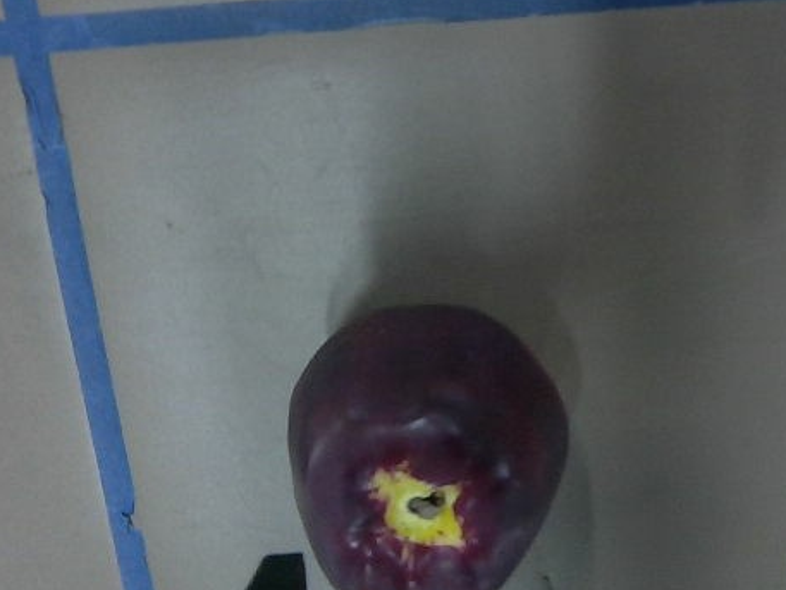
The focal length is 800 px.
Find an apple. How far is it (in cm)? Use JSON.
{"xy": [427, 429], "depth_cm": 18.2}
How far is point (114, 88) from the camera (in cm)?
22.9
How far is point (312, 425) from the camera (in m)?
0.190
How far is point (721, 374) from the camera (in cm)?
25.7
